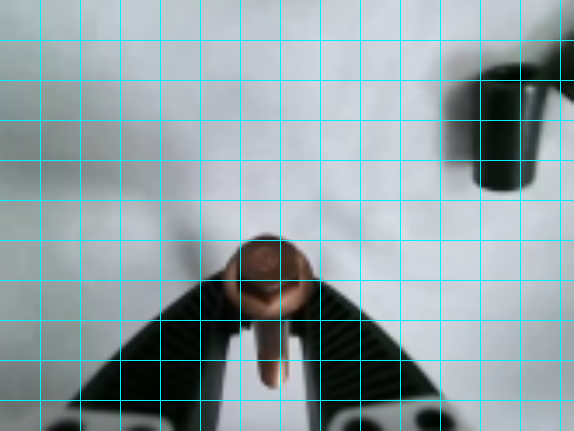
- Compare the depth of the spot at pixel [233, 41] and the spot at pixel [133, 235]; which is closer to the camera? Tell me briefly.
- Pretty sure it's the spot at pixel [233, 41].
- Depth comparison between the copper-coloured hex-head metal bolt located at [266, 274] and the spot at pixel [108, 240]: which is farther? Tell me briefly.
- The spot at pixel [108, 240] is further.
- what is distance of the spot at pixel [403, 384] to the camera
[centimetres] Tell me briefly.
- Looks like 8.7 cm.
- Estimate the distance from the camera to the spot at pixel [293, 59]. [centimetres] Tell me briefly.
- It's 12.5 cm away.
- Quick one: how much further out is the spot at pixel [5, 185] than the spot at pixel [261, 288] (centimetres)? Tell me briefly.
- I'd say 3.8 cm.
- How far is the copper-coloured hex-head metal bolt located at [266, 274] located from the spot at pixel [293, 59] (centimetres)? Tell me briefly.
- 6.1 cm
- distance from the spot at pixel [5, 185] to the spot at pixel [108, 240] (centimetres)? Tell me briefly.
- 3.6 cm
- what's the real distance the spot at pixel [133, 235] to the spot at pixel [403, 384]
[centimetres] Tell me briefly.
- Just about 11.0 cm.
